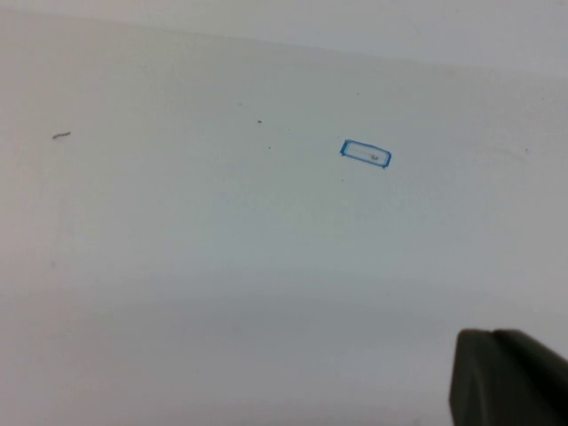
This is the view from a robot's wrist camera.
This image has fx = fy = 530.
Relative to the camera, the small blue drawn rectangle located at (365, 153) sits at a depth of 42 cm.
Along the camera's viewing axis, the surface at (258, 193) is 37 cm out.
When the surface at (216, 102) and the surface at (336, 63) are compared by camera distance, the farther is the surface at (336, 63).
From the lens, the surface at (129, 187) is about 35 cm away.
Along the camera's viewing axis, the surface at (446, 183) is 41 cm out.
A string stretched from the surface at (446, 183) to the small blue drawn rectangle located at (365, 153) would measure 7 cm.
